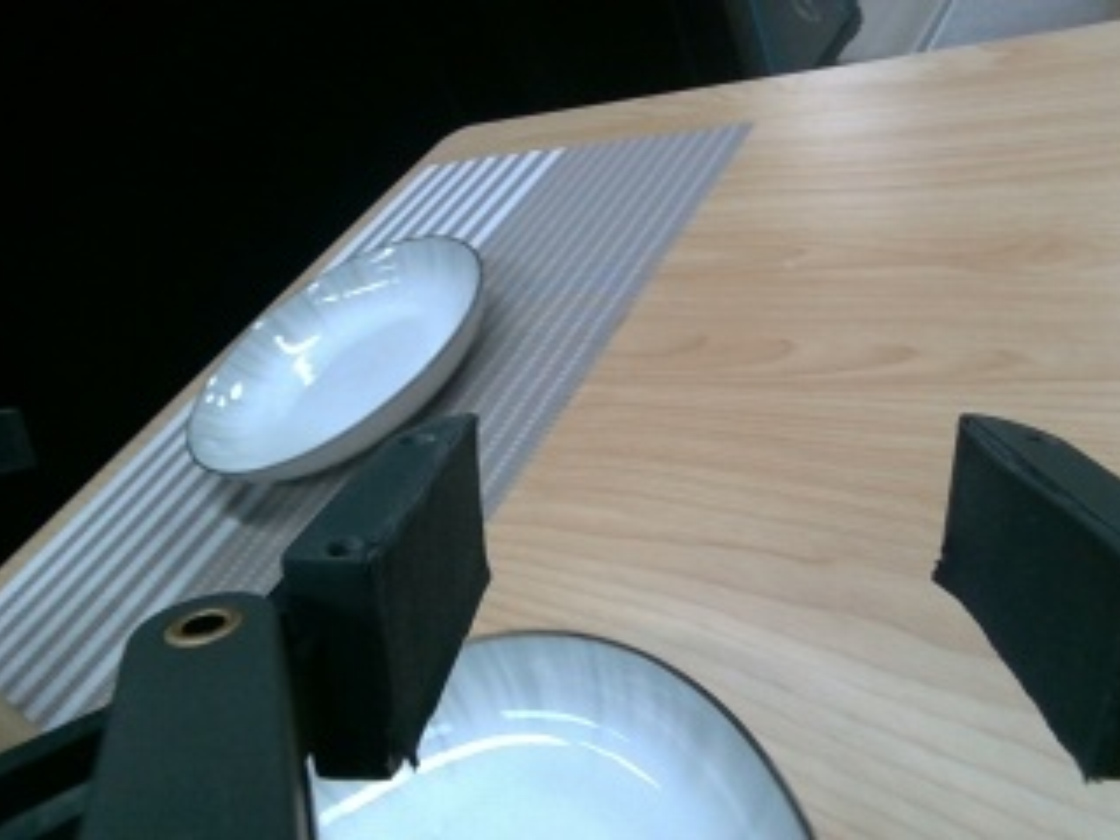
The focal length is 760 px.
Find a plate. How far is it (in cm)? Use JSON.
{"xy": [351, 351], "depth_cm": 45.7}
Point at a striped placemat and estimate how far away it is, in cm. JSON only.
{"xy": [568, 215], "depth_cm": 47.0}
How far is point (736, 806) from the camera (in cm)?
16.1
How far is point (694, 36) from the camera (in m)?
1.52
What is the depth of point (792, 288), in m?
0.34
